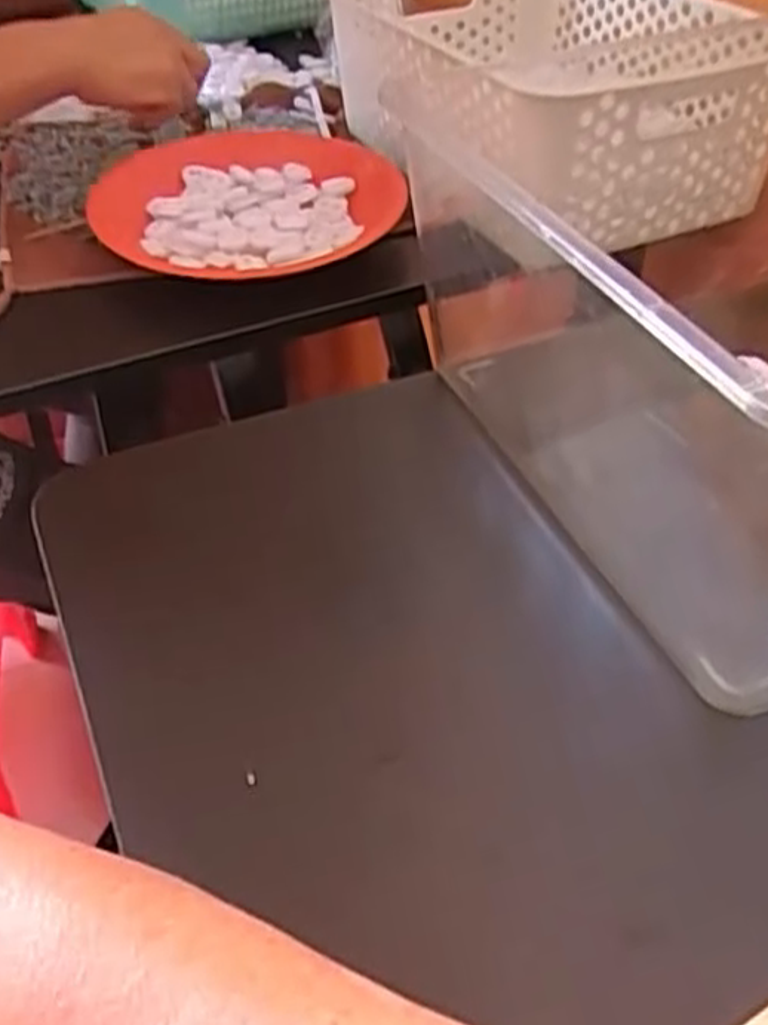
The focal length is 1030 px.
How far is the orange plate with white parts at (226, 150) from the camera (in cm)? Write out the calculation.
Edges: (87, 216), (408, 196)
Actual size ≈ 20.9 cm
Apparent size = √((408 − 87)² + (216 − 196)²) = 322 px
Distance from the camera = focal length × actual size ÷ apparent size = 1030 × 20.9 ÷ 322 = 66.9 cm
